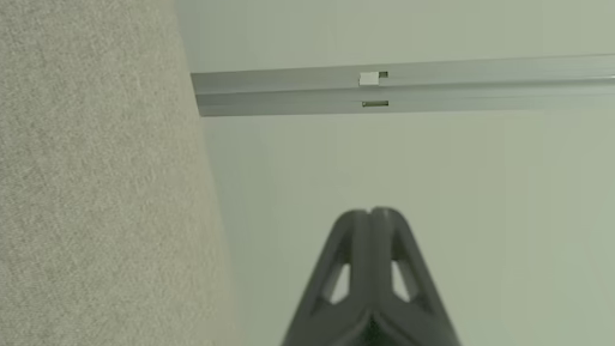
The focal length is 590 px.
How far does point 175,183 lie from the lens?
1.273 feet

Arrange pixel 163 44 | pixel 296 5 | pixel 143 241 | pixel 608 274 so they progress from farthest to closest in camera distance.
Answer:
1. pixel 608 274
2. pixel 296 5
3. pixel 163 44
4. pixel 143 241

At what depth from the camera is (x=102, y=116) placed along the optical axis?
298mm

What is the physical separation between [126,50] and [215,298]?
217 millimetres

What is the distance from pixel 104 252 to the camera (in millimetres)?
291

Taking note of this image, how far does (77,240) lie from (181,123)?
6.29 inches

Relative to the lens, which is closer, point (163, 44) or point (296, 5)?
point (163, 44)

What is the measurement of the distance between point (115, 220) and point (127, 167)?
3.2 cm

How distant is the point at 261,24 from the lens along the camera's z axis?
0.749m

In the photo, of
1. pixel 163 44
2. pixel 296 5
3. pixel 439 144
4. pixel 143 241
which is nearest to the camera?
pixel 143 241

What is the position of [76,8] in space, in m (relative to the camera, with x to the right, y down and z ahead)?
(-0.105, -0.075, 0.276)

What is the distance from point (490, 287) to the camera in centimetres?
92.4

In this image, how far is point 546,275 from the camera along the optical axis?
35.57 inches

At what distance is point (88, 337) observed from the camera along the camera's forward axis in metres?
0.272

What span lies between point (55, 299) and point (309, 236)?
2.186ft

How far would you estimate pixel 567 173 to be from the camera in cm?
81.9

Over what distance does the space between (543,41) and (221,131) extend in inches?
17.74

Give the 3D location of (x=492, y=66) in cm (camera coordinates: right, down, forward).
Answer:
(24.4, -14.1, 75.7)

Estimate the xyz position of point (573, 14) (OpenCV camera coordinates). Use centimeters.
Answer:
(33.5, -20.0, 71.4)

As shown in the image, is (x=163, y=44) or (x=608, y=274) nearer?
(x=163, y=44)

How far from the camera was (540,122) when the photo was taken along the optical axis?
0.788 meters

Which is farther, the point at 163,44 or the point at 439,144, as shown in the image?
the point at 439,144

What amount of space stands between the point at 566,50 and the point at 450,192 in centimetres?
25.1
